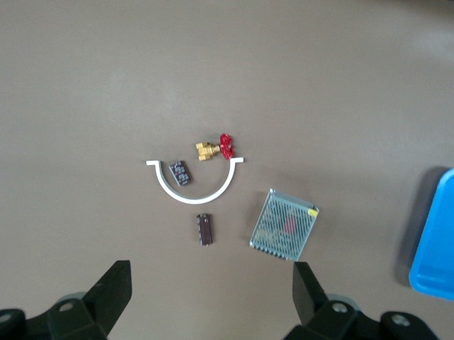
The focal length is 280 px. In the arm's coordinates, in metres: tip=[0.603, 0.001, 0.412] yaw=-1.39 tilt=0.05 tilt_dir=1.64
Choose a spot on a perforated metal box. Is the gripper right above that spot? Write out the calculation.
Perforated metal box: at (287, 217)
Where the gripper would land: (234, 186)
Offset right in the picture ≈ 0.106 m
Offset up in the picture ≈ -0.060 m
Picture right, in the arm's axes = (cos(yaw), sin(yaw)) = (cos(-1.39), sin(-1.39)) = (0.180, -0.984)
Picture up, in the arm's axes = (-sin(yaw), cos(yaw)) = (0.984, 0.180)
Move = offset right × picture right + offset up × picture up = 0.106 × (0.180, -0.984) + (-0.060) × (0.984, 0.180) = (-0.040, -0.115) m
New position = tip + move = (0.603, 0.001) + (-0.040, -0.115) = (0.563, -0.114) m
Distance to move = √((-0.040)² + (-0.115)²) = 0.122 m
Lined up (within 0.02 m)? 0.122 ≥ 0.02, so no
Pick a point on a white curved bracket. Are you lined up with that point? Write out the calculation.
White curved bracket: at (174, 194)
Where the gripper would land: (234, 186)
Offset right in the picture ≈ -0.123 m
Offset up in the picture ≈ -0.013 m
Picture right, in the arm's axes = (cos(yaw), sin(yaw)) = (cos(-1.39), sin(-1.39)) = (0.180, -0.984)
Picture up, in the arm's axes = (-sin(yaw), cos(yaw)) = (0.984, 0.180)
Move = offset right × picture right + offset up × picture up = -0.123 × (0.180, -0.984) + (-0.013) × (0.984, 0.180) = (-0.035, 0.119) m
New position = tip + move = (0.603, 0.001) + (-0.035, 0.119) = (0.568, 0.120) m
Distance to move = √((-0.035)² + 0.119²) = 0.124 m
Lined up (within 0.02 m)? 0.124 ≥ 0.02, so no
